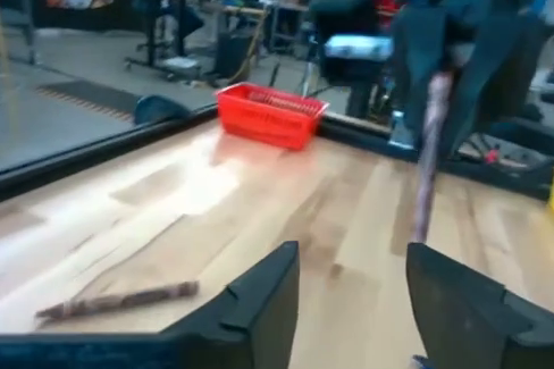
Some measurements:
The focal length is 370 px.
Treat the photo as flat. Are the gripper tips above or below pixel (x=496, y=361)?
Above.
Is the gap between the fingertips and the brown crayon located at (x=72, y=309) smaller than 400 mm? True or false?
True.
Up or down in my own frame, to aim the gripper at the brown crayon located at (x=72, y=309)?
Down.
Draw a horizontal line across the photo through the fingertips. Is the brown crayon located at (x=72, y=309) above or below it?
Below.
